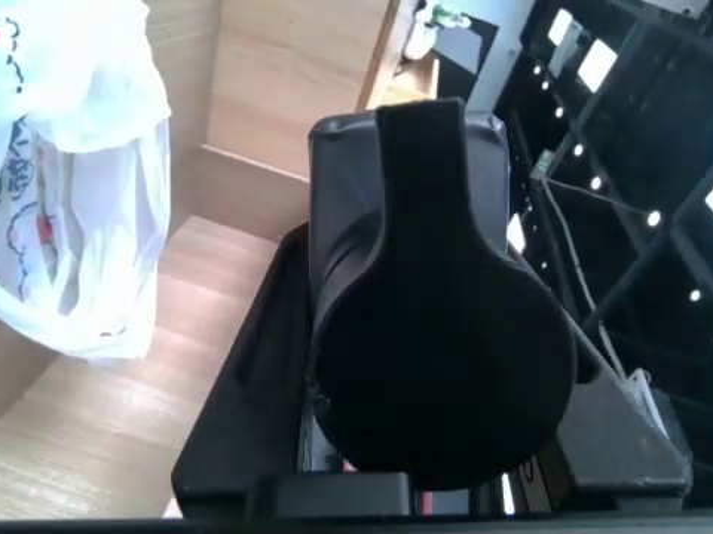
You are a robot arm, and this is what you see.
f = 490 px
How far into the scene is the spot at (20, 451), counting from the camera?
50.6 centimetres
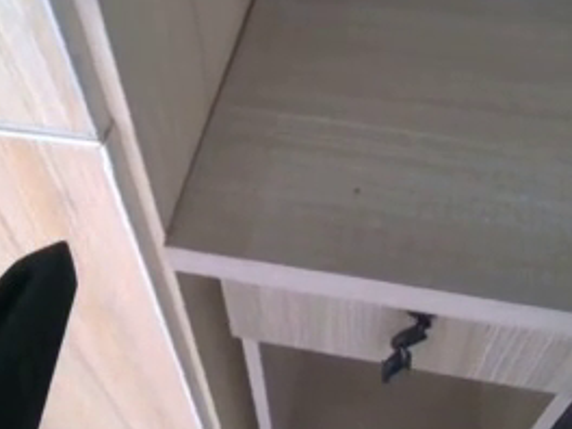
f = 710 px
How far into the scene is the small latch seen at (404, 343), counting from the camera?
48.2 centimetres
